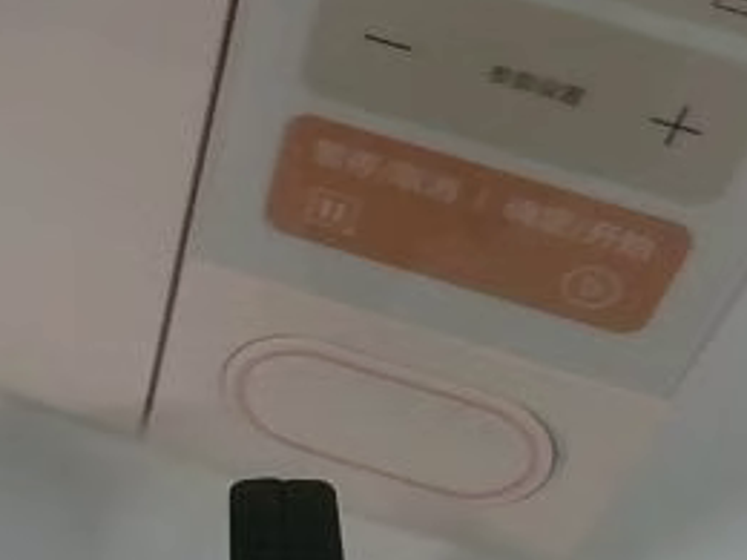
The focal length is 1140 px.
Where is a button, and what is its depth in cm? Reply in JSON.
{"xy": [397, 420], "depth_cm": 19.0}
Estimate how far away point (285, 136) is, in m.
0.162
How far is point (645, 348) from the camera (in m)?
0.169
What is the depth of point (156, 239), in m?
0.180
